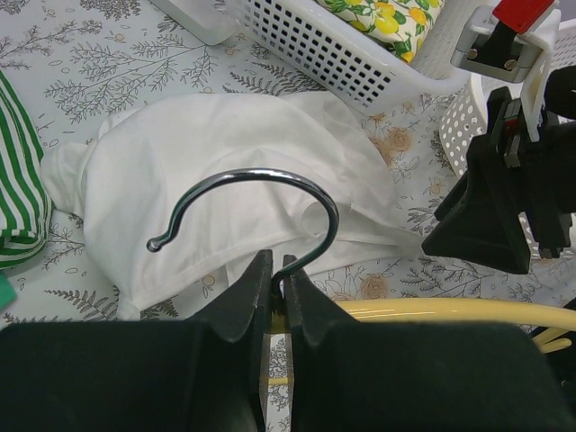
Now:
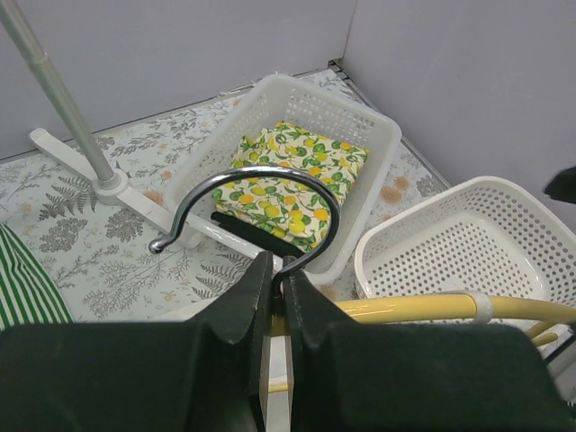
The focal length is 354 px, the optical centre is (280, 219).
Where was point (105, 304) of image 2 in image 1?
[83, 104]
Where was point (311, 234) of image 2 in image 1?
[407, 38]
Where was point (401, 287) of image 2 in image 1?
hidden
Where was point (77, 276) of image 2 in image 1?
[34, 57]
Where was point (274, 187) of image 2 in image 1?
out of view
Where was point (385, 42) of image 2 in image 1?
out of view
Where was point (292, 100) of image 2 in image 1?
out of view
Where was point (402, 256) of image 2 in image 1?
hidden
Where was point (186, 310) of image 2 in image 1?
[210, 129]
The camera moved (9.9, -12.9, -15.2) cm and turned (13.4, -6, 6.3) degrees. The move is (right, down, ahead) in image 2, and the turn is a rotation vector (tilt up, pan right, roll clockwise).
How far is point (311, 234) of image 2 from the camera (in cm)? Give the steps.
Match in image 1: (407, 38)
Lens distortion: small
With the camera's turn undone = (407, 38) rotated by (-13.4, 6, -6.3) degrees = (421, 114)
Disparity in y = 114 − 234 = -120 px
Pixels from centre = 114 − 219 = -105 px
Depth = (focal length × move down − pixels from centre × move ahead) ÷ disparity = (354 × (-12.9) − (-105) × (-15.2)) ÷ (-120) = (-4566.6 − 1596) ÷ (-120) = -6162.6 ÷ (-120) = 51.4 cm
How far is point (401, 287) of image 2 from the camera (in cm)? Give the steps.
Match in image 1: hidden, so can't triangulate
Depth ≈ 55.7 cm
